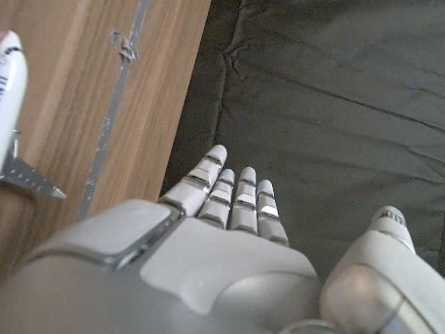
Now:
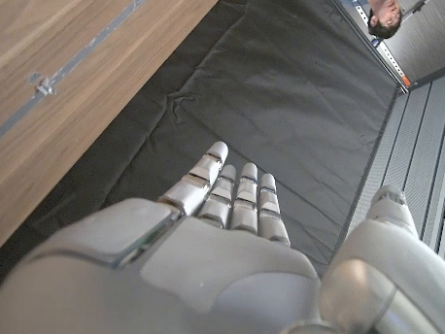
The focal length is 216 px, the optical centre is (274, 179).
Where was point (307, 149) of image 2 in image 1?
[388, 53]
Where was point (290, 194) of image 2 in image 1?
[378, 114]
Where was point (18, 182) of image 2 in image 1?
[139, 177]
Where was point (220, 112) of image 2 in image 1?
[278, 49]
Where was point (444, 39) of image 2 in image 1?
out of view
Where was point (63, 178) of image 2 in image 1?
[166, 171]
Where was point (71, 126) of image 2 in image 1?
[158, 108]
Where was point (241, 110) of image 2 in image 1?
[300, 37]
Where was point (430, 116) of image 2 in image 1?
out of view
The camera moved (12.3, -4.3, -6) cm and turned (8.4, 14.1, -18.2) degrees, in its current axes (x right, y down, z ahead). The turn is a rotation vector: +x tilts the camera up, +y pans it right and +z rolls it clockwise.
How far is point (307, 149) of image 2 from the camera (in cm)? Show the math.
Same point in image 1: (388, 53)
Lens distortion: small, but non-square pixels can throw off triangulation
Depth by eye ~ 83.4 cm
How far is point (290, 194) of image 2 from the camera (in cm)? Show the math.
Same point in image 1: (378, 114)
Lens distortion: small, but non-square pixels can throw off triangulation
Depth by eye ~ 78.4 cm
